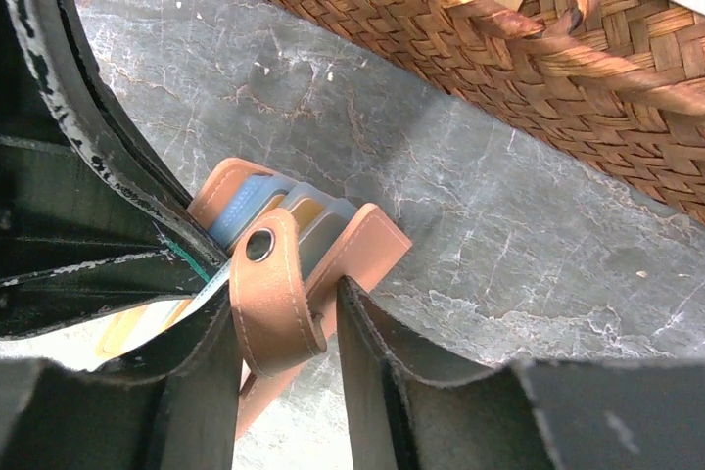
What lateral offset separates the brown woven divided basket @ (587, 70) from the gripper's fingertips?
=> 6.8 cm to the right.
From the tips of the fingers, how far forward along the approach axis is the brown woven divided basket @ (587, 70)?
=> 0.8 cm.
